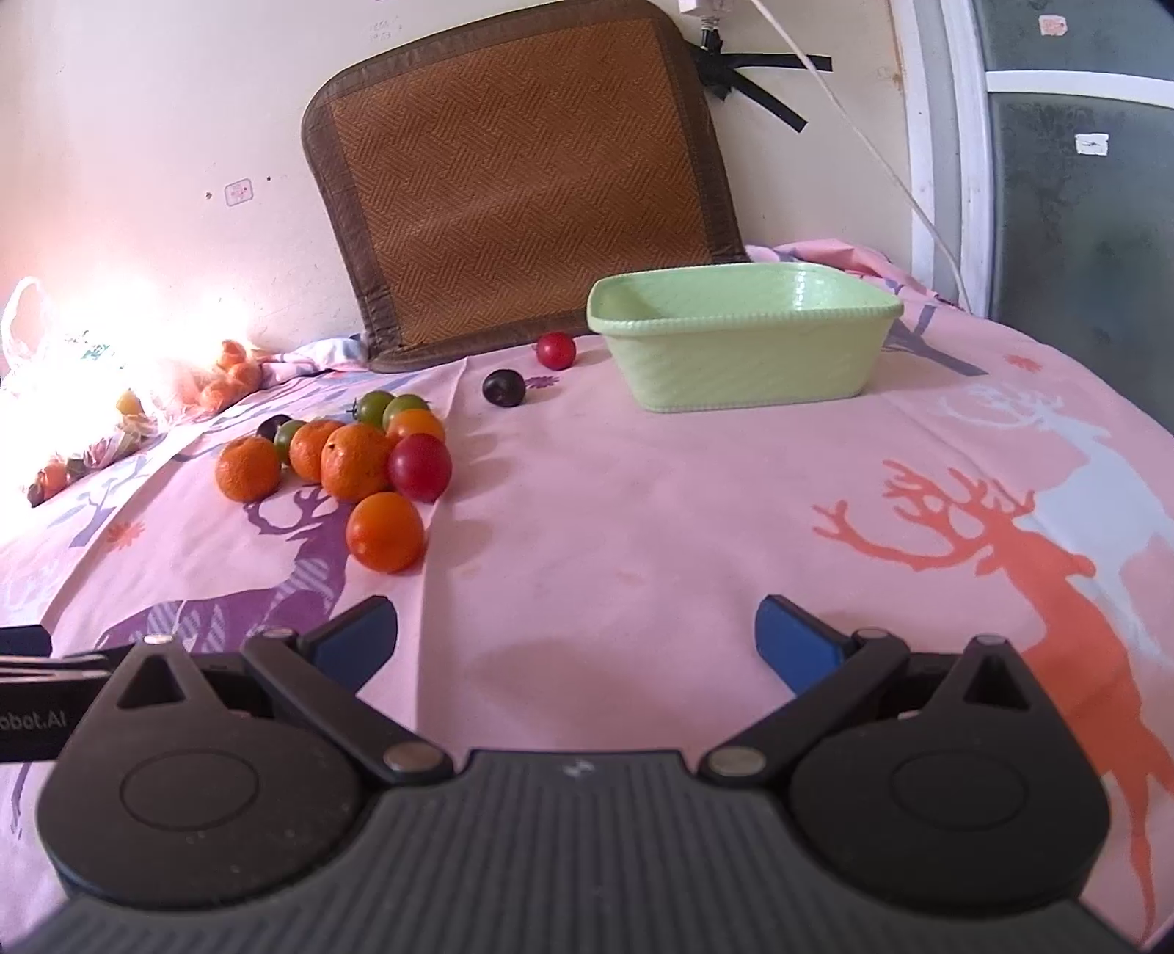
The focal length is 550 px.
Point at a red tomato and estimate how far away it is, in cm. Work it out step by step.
Location: (417, 465)
Edges: (391, 452), (449, 481)
Size in pixels = sqrt((449 - 391)^2 + (481 - 452)^2) = 65 px
Actual size: about 2.9 cm
Distance from the camera = focal length * actual size / size in pixels = 550 * 2.9 / 65 = 24.5 cm
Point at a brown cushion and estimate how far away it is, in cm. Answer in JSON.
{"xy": [511, 160], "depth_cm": 44.6}
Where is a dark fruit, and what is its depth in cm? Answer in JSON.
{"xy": [503, 389], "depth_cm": 31.2}
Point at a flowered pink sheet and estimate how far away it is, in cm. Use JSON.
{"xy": [605, 544], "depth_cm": 19.5}
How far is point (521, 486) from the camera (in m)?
0.237
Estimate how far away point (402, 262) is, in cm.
48.5
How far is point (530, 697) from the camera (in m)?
0.143
